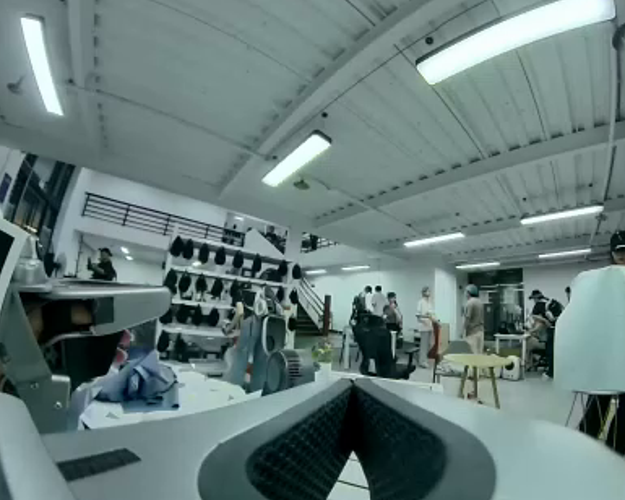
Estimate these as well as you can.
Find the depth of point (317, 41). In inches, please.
about 59.5in
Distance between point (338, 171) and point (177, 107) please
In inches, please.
about 80.5in
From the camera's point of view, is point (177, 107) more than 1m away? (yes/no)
yes
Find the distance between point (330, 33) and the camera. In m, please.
about 1.434m
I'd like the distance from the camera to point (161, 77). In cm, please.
about 191.3cm
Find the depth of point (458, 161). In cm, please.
about 250.4cm
